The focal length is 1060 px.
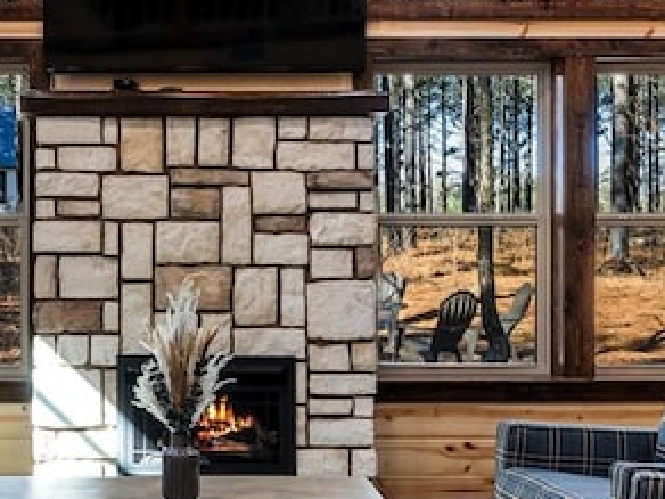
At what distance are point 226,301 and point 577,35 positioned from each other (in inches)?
76.7

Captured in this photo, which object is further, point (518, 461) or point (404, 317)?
point (404, 317)

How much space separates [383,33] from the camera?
4727 mm

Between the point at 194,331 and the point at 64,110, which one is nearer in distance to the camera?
the point at 194,331

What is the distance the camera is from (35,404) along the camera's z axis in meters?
4.30

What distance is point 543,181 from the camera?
4954 mm

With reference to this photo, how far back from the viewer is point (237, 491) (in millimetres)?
3264

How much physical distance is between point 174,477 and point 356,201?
1.79 metres

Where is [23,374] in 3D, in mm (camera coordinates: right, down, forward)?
(-1372, 560, 4614)

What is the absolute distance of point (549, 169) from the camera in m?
4.95

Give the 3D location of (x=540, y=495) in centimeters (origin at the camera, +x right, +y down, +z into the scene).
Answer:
(66, 79, 354)

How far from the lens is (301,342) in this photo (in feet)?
14.6

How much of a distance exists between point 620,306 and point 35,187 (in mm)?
2673

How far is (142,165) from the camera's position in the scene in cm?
441

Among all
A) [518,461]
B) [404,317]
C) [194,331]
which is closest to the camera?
[194,331]

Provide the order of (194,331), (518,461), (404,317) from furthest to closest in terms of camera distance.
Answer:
1. (404,317)
2. (518,461)
3. (194,331)

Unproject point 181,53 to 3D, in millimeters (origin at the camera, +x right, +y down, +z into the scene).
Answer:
(-658, -851, 4570)

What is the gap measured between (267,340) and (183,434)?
136cm

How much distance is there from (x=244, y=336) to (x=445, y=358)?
0.99 metres

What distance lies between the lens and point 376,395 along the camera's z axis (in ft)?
15.2

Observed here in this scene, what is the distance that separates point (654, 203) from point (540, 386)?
1010 millimetres

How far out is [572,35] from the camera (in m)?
4.84
